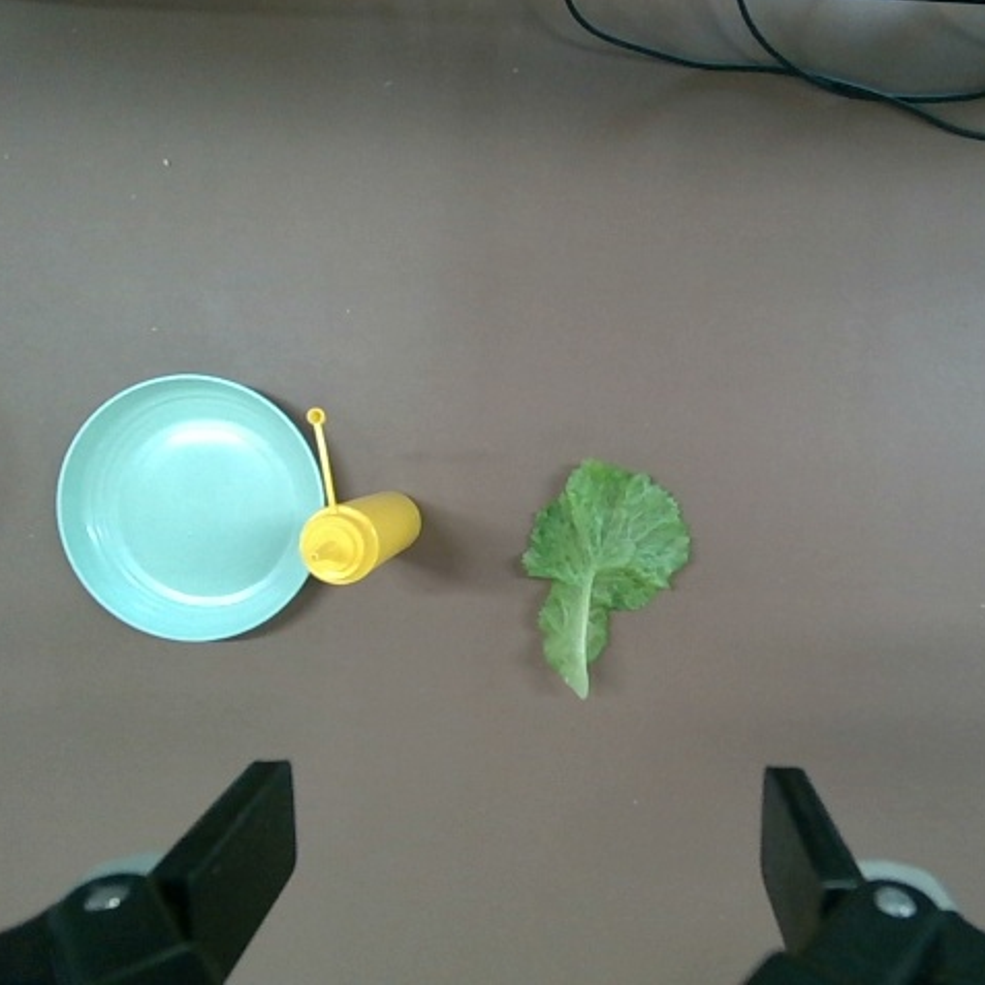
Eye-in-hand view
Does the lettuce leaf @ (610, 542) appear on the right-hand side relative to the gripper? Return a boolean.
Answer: true
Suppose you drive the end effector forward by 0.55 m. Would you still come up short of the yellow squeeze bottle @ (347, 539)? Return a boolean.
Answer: false
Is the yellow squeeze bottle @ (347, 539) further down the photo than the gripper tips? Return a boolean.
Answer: false
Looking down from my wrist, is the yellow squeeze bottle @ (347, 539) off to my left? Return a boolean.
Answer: true
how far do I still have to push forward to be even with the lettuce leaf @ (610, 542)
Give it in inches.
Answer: 17.1 in
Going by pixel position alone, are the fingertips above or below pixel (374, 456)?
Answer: below
